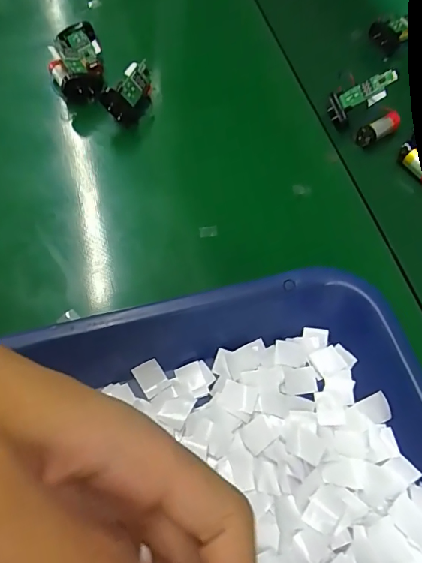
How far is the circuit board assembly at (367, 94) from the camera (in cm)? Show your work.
Endpoints: (327, 109), (398, 79)
Real size: about 6.2 cm
Apparent size = sqrt((398 - 327)^2 + (109 - 79)^2) = 77 px
Focal length: about 430 px
Depth = focal length * real size / apparent size = 430 * 6.2 / 77 = 34.6 cm
